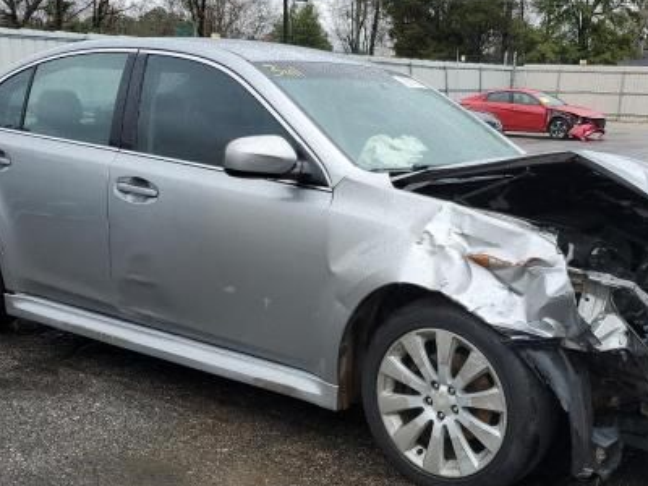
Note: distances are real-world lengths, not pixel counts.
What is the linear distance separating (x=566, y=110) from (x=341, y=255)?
897 inches

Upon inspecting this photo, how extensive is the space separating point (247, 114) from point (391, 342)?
122 centimetres

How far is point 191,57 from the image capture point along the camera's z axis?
4.02 meters

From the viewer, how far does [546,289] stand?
2.88 metres

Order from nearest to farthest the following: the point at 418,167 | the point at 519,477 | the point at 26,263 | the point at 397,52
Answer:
the point at 519,477, the point at 418,167, the point at 26,263, the point at 397,52

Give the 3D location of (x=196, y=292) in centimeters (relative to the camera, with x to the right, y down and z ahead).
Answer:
(-55, 21, 375)

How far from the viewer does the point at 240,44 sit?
4247mm

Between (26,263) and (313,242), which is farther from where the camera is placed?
(26,263)

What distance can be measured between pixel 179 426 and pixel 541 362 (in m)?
1.69

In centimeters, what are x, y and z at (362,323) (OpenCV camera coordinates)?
(15, 32, 340)

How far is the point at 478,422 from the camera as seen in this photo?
120 inches

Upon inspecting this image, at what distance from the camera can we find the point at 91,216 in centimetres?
411

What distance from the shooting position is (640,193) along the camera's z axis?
10.2 ft

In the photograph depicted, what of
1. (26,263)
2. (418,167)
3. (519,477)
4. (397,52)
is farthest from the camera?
(397,52)

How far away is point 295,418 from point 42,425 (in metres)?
1.10

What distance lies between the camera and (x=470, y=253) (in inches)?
119

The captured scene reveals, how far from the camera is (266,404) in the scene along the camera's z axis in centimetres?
408

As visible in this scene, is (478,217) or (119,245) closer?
(478,217)

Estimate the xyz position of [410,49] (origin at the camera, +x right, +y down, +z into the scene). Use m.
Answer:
(5.42, -12.07, 54.35)

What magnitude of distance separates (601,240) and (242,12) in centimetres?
5615

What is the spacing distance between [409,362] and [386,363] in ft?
0.29

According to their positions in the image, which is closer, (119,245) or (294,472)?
(294,472)

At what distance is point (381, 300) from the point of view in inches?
131
